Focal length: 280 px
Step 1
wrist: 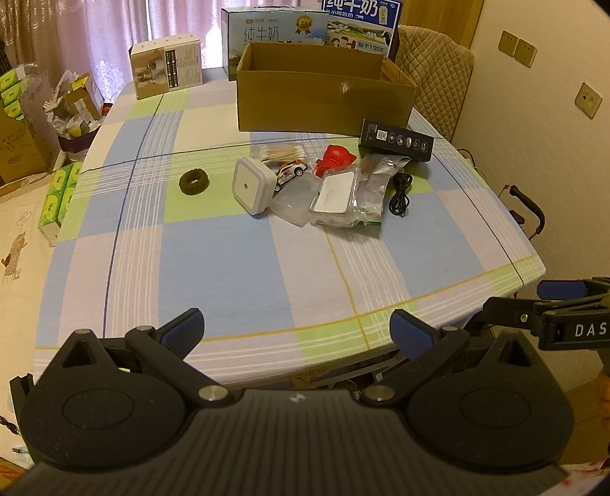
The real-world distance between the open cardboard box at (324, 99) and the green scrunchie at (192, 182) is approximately 26.8 cm.
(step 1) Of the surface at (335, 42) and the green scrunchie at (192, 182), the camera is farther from the surface at (335, 42).
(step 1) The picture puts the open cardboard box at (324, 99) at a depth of 45.9 cm.
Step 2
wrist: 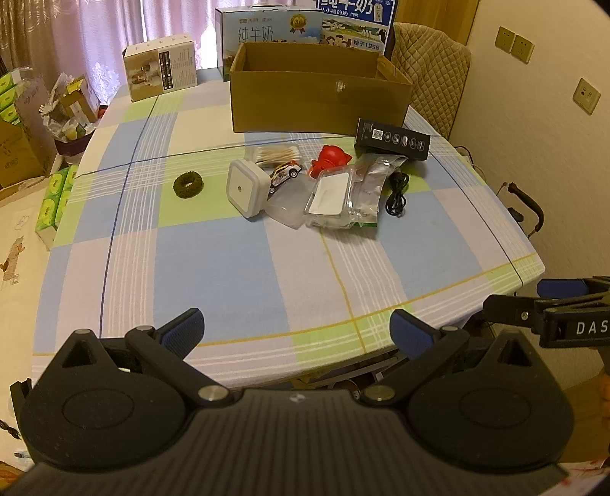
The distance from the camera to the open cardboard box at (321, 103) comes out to 46.1 cm.
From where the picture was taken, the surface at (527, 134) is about 68.0 cm away.
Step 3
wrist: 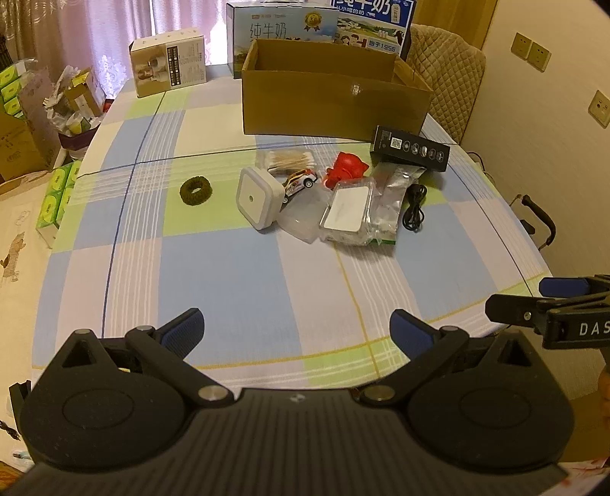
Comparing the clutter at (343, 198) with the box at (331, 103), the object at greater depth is the box.
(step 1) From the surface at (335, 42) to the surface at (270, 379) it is 84.5 cm.
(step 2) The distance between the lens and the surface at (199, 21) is 112.5 cm.
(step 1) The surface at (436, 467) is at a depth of 3.5 cm.
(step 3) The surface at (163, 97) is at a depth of 55.6 cm.
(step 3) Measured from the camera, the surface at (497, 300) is 15.0 cm away.
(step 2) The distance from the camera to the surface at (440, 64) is 79.9 cm.
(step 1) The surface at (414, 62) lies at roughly 77.5 cm from the camera.
